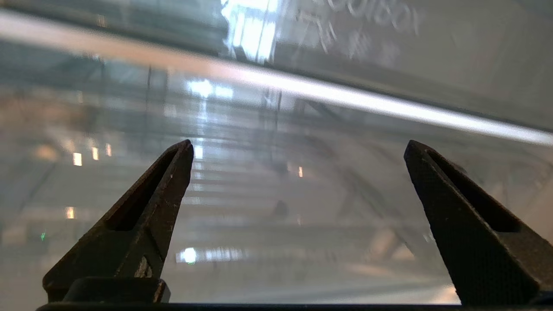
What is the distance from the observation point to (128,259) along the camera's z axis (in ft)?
0.21

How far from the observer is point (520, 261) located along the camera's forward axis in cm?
6.4

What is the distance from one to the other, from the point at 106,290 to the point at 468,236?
0.09 metres

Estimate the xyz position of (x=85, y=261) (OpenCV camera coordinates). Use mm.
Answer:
(-44, 24, 63)

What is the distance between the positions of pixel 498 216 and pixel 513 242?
0.01 m

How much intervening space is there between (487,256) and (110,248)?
0.313 feet

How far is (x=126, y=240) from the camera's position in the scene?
2.70 inches

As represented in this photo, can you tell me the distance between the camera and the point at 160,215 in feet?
0.27

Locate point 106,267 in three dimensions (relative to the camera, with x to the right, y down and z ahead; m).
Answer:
(-0.038, 0.025, 0.062)

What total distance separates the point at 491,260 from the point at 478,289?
11 millimetres

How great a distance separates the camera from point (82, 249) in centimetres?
6.6

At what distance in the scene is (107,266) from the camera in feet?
0.20

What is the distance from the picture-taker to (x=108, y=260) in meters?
0.06

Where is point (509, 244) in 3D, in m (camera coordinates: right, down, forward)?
(0.058, 0.022, 0.068)

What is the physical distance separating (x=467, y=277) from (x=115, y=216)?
101mm

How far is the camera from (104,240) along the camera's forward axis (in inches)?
2.69

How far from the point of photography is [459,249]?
0.08 meters
